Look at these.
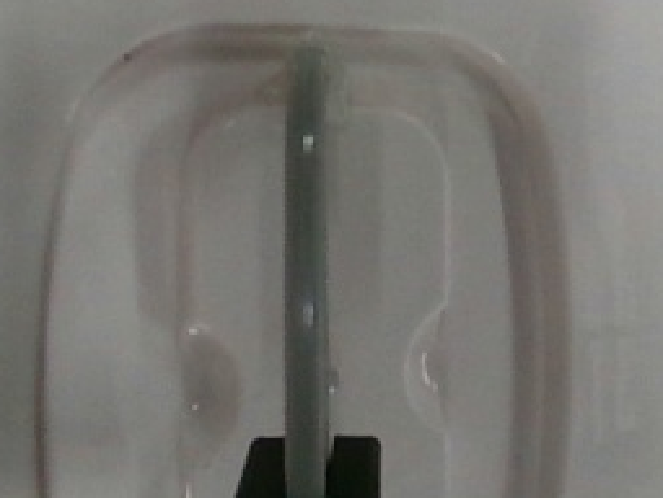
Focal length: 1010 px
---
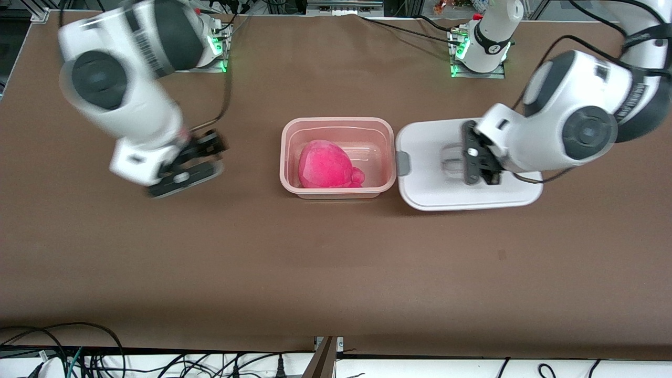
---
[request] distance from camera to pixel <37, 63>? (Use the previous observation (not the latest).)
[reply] Maybe 17.2 centimetres.
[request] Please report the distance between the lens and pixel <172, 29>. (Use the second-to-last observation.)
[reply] Estimated at 17.6 centimetres.
